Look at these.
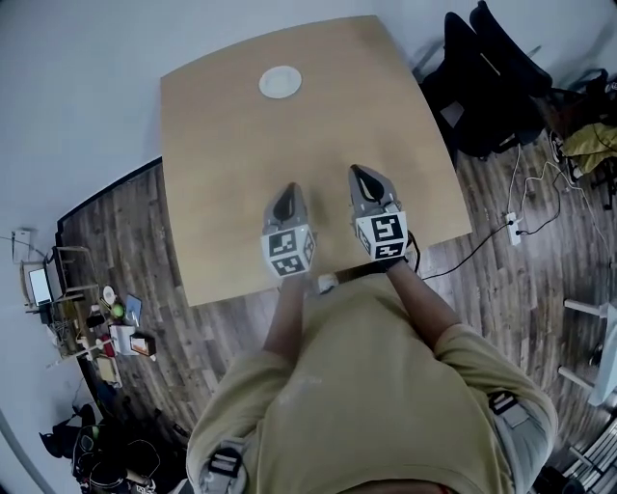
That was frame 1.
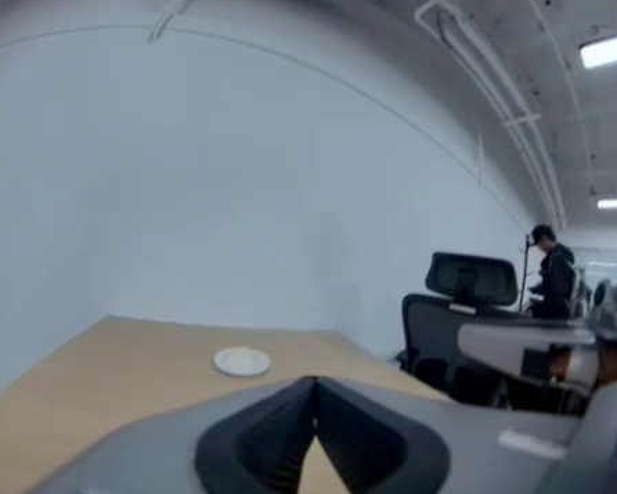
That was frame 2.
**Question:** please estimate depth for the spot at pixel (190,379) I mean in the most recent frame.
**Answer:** Its depth is about 31.0 cm.

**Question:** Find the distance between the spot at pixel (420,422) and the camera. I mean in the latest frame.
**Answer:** Roughly 5.0 cm from the viewpoint.

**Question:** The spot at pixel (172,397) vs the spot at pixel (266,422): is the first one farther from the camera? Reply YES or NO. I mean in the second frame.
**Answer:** YES

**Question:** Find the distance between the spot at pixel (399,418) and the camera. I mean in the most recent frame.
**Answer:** Roughly 5.4 cm from the viewpoint.

